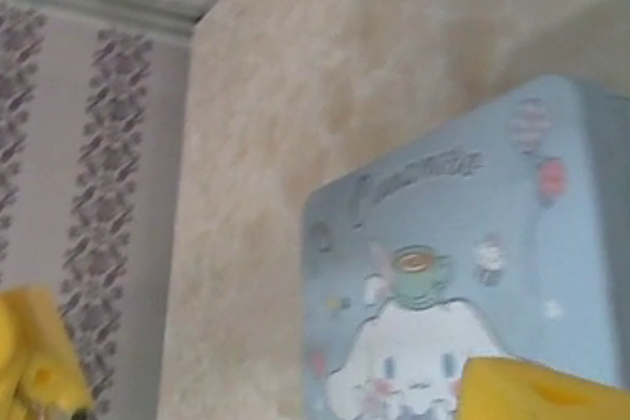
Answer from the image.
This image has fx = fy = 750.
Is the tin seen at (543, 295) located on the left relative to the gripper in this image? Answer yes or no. No
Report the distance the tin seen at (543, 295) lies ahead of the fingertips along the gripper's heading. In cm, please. 10.0
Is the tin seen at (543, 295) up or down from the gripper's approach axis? down
